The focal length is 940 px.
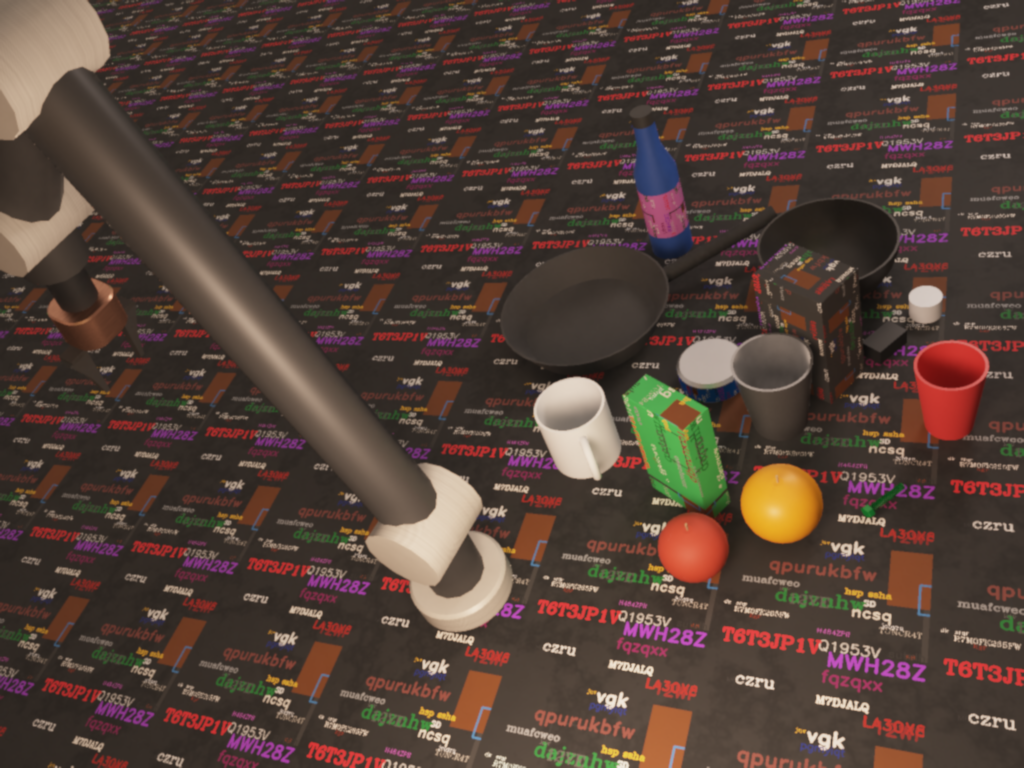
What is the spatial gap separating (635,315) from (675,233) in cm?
13.8

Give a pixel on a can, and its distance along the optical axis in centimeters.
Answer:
[708, 371], 115.8 centimeters

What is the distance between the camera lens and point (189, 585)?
122.9 centimetres

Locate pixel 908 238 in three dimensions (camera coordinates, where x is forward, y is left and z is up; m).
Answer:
(1.257, -0.531, 0.195)

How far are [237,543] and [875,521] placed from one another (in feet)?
2.62

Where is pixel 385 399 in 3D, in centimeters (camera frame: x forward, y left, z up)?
(135.8, 18.3, -2.2)

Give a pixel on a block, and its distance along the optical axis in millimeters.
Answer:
(884, 342), 1122 millimeters

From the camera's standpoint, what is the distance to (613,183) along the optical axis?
154.6cm

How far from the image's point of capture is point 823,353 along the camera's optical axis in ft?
3.46

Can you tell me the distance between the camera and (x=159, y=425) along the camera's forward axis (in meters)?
1.48

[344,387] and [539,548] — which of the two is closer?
[344,387]

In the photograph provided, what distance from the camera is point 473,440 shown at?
1.25 meters

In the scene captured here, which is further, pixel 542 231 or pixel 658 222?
pixel 542 231

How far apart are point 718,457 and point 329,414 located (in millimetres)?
416

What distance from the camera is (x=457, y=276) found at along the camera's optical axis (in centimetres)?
150.4

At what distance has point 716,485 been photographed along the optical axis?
3.368 ft

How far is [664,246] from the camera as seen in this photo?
136.1cm

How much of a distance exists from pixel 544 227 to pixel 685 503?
61.7 centimetres
